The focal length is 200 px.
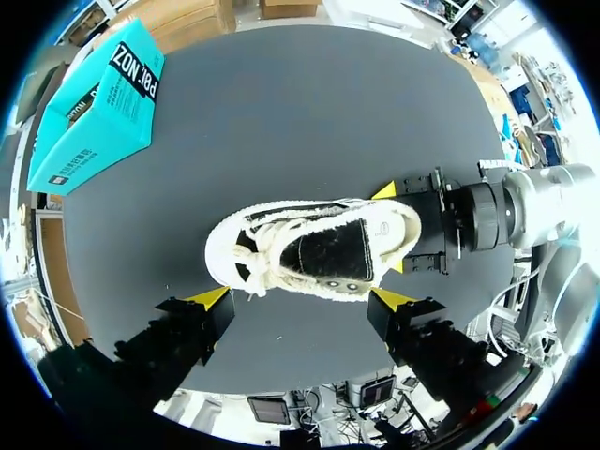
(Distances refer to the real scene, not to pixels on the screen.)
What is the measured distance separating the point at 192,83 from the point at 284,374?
1.676ft

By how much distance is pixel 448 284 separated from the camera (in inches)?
10.79

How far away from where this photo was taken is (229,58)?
24.7 centimetres

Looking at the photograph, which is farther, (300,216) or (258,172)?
(258,172)

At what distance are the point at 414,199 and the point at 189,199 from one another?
12.93 inches

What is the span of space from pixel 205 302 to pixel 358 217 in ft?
0.433

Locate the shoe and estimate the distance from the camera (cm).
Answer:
(314, 247), 16.8 cm

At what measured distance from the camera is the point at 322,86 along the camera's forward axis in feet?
0.851

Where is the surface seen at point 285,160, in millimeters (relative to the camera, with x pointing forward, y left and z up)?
(253, 22, 79)

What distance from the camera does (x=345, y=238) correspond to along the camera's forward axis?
0.163m

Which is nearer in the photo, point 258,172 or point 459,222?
point 459,222

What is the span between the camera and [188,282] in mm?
240

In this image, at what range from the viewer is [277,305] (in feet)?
0.820

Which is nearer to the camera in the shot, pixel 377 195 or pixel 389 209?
pixel 389 209

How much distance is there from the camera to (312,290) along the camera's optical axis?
0.163 metres

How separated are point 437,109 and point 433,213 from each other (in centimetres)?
21.8

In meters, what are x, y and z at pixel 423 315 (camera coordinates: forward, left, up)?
(0.060, -0.047, -0.037)

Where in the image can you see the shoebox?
[95,107]

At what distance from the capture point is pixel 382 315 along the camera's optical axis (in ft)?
0.282
